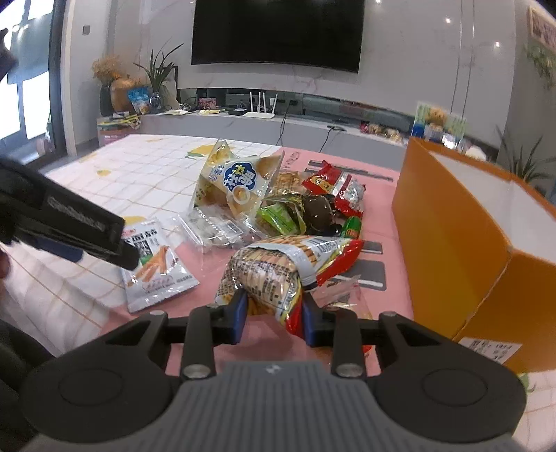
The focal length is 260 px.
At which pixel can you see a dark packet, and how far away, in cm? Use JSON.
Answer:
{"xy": [318, 209], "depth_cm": 25.9}

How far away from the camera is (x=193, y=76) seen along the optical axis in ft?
5.55

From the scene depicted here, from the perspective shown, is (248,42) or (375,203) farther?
(248,42)

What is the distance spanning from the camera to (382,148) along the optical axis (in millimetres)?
1363

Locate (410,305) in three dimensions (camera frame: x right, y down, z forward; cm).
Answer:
(11.7, 6.3, 19.7)

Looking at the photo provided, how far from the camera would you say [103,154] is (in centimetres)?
51.9

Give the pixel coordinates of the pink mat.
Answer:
[209,292]

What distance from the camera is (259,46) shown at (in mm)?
1378

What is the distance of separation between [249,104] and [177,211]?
162.1 centimetres

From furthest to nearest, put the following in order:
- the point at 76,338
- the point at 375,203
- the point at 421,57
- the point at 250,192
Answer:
the point at 421,57 > the point at 375,203 > the point at 250,192 > the point at 76,338

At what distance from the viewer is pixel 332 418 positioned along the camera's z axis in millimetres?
43

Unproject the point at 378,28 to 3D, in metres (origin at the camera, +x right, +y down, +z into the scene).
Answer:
(0.652, -1.285, 1.156)

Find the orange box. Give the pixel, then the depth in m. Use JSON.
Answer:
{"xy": [469, 226], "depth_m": 0.130}

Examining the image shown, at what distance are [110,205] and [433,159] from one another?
0.40 m

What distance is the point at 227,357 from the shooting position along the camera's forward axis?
15.1cm

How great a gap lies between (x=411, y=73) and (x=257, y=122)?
106.3 centimetres

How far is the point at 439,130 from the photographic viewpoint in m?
1.30

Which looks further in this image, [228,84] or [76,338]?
[228,84]

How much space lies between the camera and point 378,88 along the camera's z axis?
4.557ft

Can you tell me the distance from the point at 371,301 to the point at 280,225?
0.339 feet
